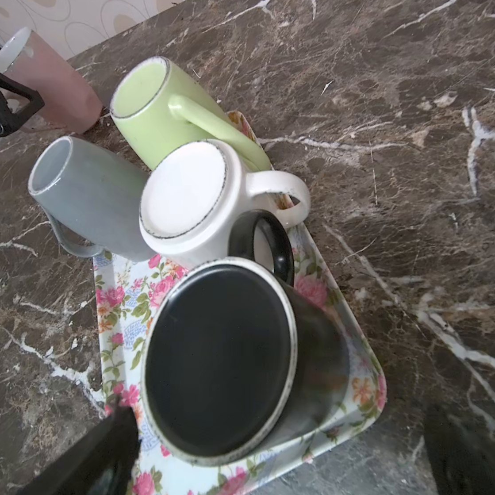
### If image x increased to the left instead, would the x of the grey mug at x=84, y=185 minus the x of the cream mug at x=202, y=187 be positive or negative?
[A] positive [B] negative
[A] positive

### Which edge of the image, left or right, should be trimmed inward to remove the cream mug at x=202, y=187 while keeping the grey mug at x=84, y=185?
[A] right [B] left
[A] right

